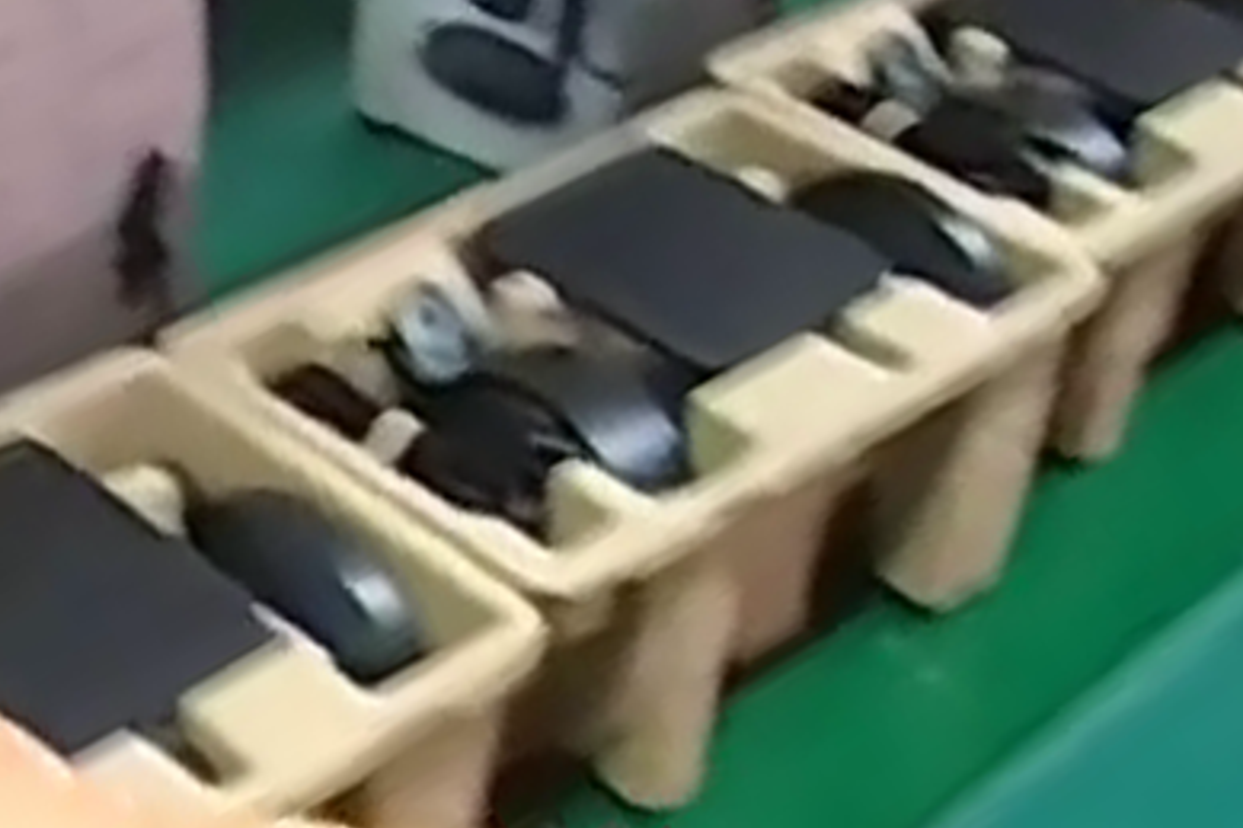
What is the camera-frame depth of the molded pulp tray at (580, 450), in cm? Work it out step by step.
Edge pixels: (513, 723), (1101, 289)
Actual size across the line of sight ~ 20.4 cm
Size in the image = sqrt((1101 - 513)**2 + (723 - 289)**2) = 731 px
Focal length ~ 2560 px
Distance = focal length * actual size / size in the image = 2560 * 20.4 / 731 = 71.4 cm
